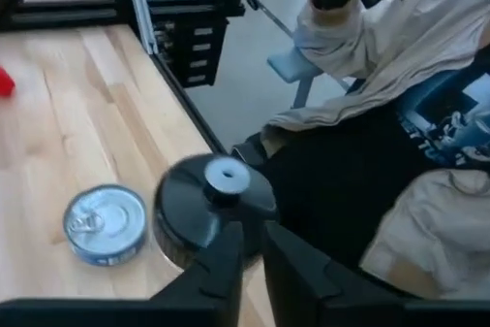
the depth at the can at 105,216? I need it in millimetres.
about 333 mm
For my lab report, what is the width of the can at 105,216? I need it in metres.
about 0.083 m
